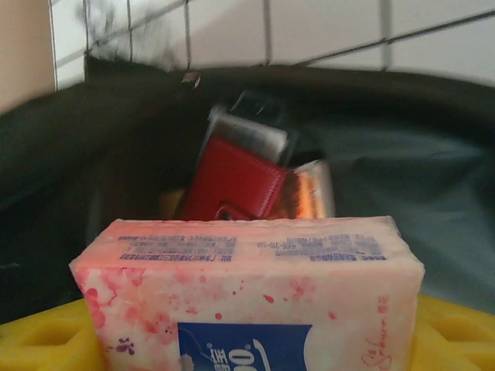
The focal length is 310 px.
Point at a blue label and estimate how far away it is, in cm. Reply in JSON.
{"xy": [212, 347], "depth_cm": 6.4}
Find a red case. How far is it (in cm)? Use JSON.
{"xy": [236, 185], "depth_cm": 24.4}
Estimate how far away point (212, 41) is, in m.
0.316
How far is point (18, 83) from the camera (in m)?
0.497
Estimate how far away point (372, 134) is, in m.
0.216
